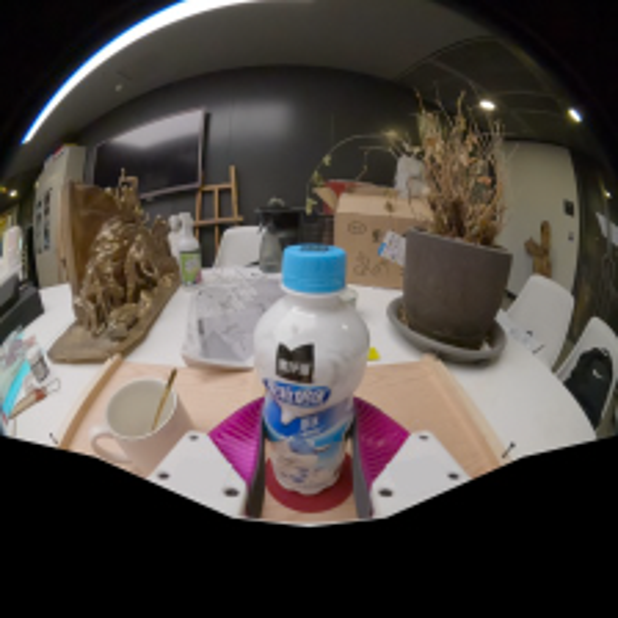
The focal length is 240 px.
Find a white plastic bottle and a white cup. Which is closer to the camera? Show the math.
White plastic bottle: at (313, 349), depth ~ 9.1 cm
White cup: at (131, 415), depth ~ 18.1 cm
Depths: 9.1 < 18.1
Closer: white plastic bottle
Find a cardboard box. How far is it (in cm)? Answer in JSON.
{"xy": [362, 222], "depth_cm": 64.8}
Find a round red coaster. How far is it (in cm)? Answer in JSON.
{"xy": [340, 492], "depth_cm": 17.2}
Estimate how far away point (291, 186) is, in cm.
209.0
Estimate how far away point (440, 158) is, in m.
0.37
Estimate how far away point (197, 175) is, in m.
1.82
